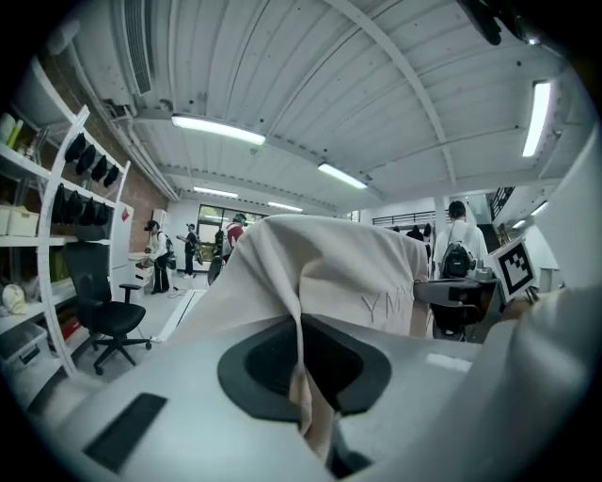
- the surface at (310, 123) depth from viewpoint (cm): 171.5
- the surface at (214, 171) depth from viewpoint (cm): 311.6
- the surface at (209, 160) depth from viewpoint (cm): 261.5
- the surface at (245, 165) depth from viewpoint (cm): 290.4
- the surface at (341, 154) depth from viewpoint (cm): 237.9
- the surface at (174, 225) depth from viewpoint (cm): 378.5
